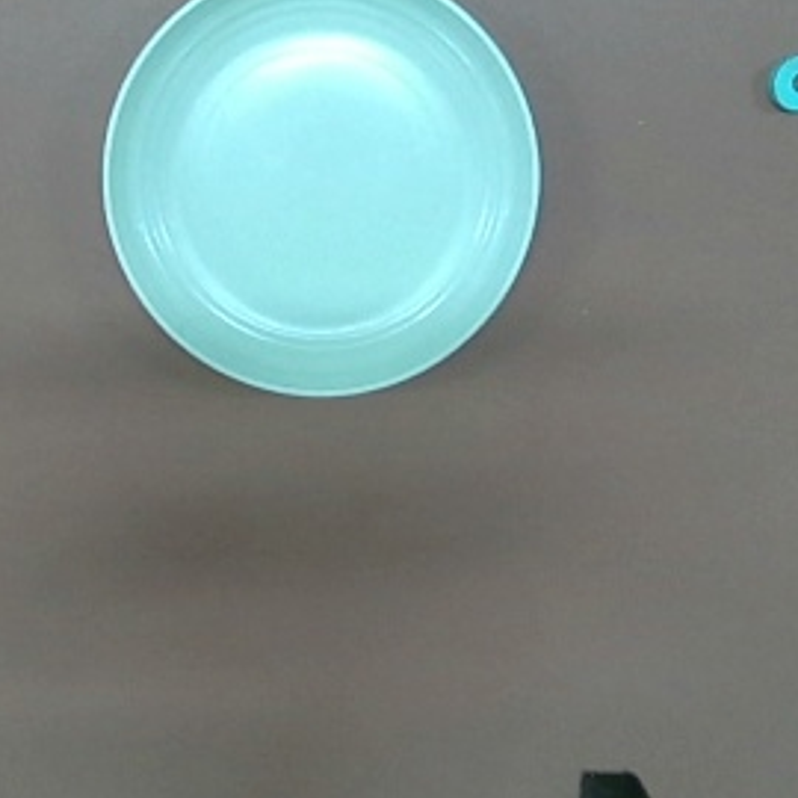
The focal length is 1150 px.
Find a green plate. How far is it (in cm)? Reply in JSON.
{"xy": [323, 143], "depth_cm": 53.3}
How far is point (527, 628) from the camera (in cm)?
60.2
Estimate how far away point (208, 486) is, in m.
0.581
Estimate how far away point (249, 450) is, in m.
0.577
